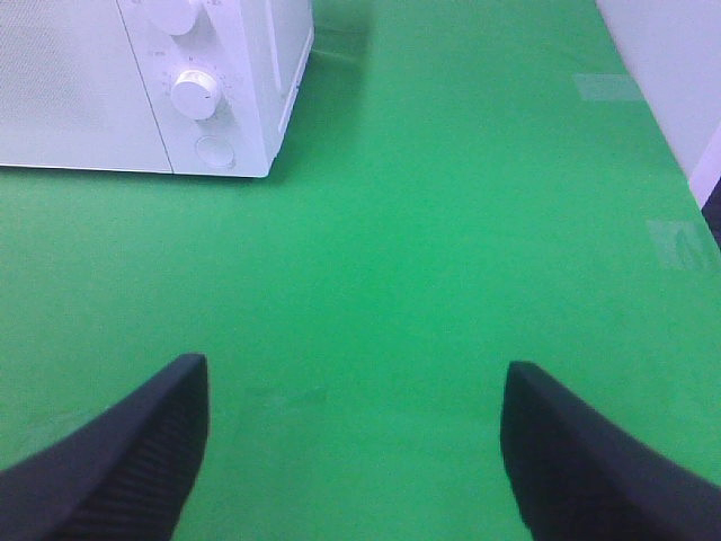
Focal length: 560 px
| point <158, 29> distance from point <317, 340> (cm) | 26.2 |
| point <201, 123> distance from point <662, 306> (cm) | 40.3 |
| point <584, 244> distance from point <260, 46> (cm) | 31.9 |
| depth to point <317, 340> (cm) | 42.0 |
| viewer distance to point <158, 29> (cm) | 42.7 |
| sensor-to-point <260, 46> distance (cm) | 46.9 |
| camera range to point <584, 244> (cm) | 48.5 |
